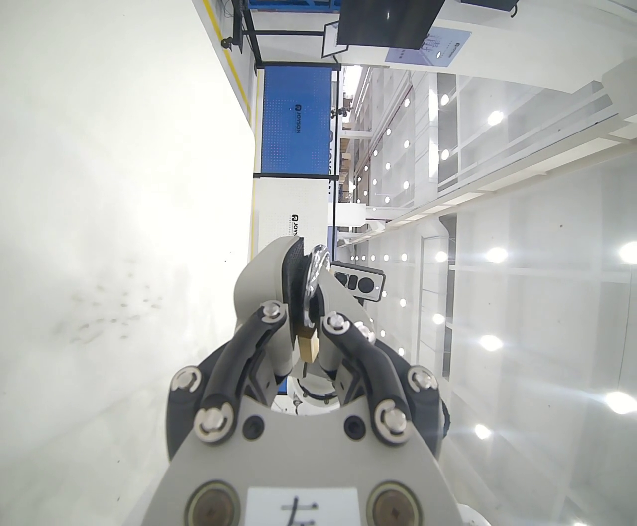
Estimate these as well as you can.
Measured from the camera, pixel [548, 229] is 350.3 cm away.
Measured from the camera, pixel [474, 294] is 459.3 cm away.
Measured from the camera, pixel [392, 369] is 7.5 cm away.
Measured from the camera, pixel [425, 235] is 589.2 cm away.
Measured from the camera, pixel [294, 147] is 297.0 cm away.
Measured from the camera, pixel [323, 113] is 294.3 cm away.
